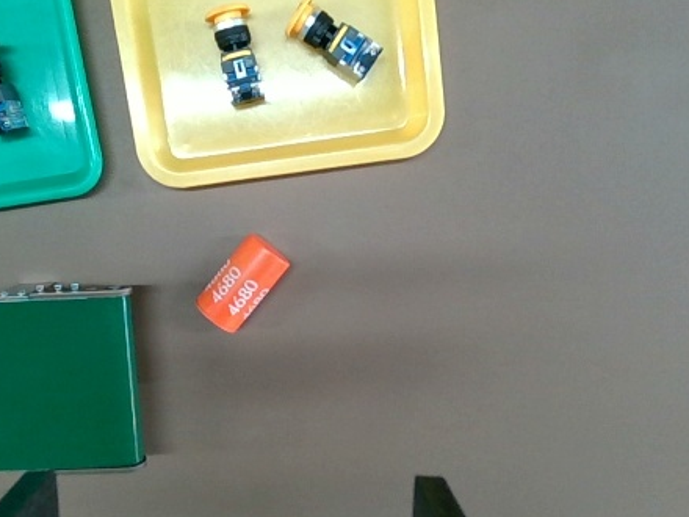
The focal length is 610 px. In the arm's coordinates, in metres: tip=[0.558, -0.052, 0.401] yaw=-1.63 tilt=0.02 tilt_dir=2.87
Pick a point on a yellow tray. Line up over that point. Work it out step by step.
Yellow tray: pixel (293, 152)
Going straight down, the gripper lands at: (266, 283)
Gap right in the image: about 0.025 m
Gap up in the image: about 0.112 m
Image right, in the arm's axes = (cos(yaw), sin(yaw)) = (cos(-1.63), sin(-1.63)) = (-0.059, -0.998)
Image up, in the arm's axes = (-sin(yaw), cos(yaw)) = (0.998, -0.059)
Move = gap right * image right + gap up * image up = 0.025 * (-0.059, -0.998) + 0.112 * (0.998, -0.059) = (0.110, -0.032) m
New position = tip + move = (0.558, -0.052) + (0.110, -0.032) = (0.668, -0.084) m
Distance to move = sqrt(0.110^2 + (-0.032)^2) = 0.115 m
Lined up before the move (within 0.02 m)? 0.115 >= 0.02, so no
